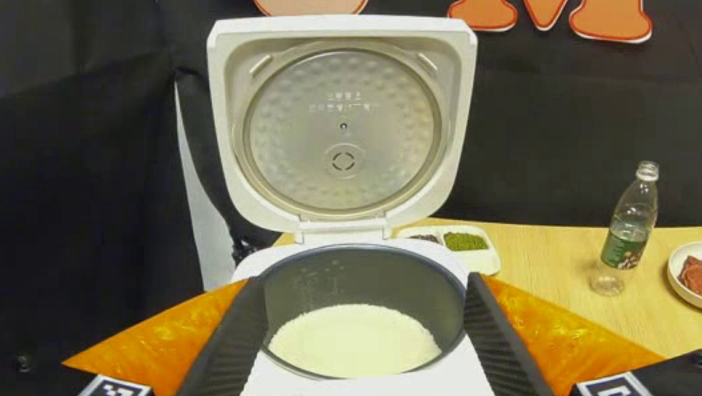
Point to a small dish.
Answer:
(456,243)

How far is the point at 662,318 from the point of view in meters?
0.48

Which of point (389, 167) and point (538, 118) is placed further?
point (538, 118)

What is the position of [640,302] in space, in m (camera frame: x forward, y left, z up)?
(0.528, -0.431, -0.207)

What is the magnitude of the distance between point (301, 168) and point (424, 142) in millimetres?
132

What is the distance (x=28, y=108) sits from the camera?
1.889ft

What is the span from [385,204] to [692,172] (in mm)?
623

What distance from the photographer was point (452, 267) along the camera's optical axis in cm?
43.1

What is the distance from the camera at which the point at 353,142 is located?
42.8 cm

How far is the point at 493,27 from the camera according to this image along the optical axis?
65.3 centimetres

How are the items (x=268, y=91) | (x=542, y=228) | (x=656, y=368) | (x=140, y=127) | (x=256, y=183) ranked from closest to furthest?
(x=656, y=368)
(x=268, y=91)
(x=256, y=183)
(x=542, y=228)
(x=140, y=127)

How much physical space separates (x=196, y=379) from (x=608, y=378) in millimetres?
96

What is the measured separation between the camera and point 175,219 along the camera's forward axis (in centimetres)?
113.0

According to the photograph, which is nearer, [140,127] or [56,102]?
[56,102]

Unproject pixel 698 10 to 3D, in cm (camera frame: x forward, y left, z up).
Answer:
(46.6, -58.9, 31.4)

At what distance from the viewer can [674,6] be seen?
48.9cm

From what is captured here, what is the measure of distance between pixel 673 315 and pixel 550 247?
28.1 centimetres

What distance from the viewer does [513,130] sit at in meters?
0.74
